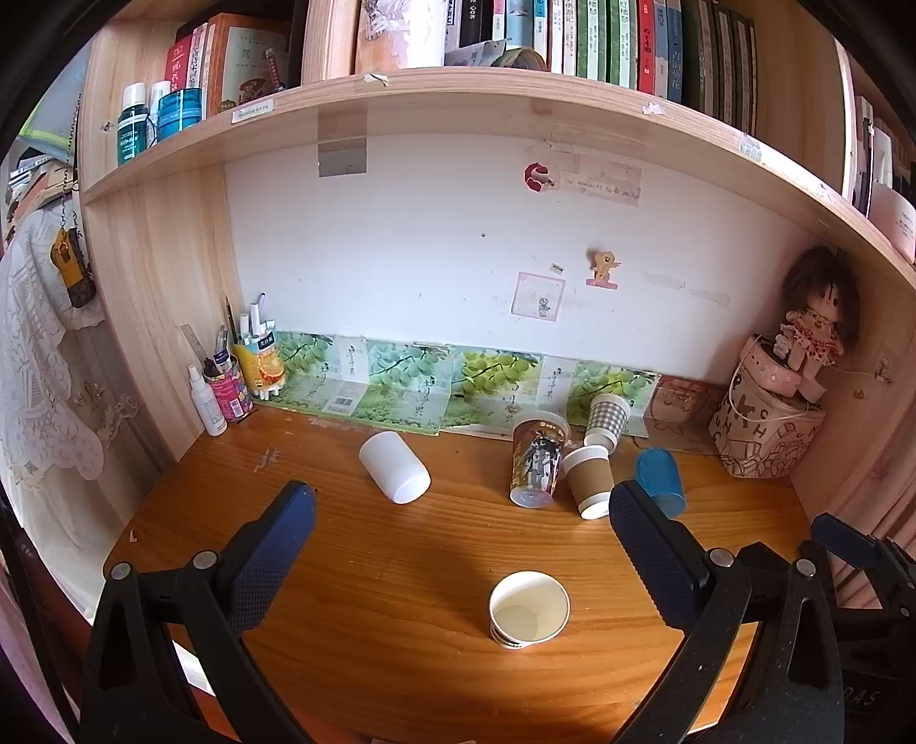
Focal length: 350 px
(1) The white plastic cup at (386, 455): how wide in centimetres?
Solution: Width-wise, the white plastic cup at (386, 455) comes in at 6.0 centimeters.
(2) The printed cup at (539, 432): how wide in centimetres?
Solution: Width-wise, the printed cup at (539, 432) comes in at 6.1 centimeters.
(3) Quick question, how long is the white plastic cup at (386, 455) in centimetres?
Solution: At its longest, the white plastic cup at (386, 455) measures roughly 10.0 centimeters.
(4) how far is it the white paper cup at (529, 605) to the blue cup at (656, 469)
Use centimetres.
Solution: Measured in 3D, the distance from the white paper cup at (529, 605) to the blue cup at (656, 469) is 25.8 centimeters.
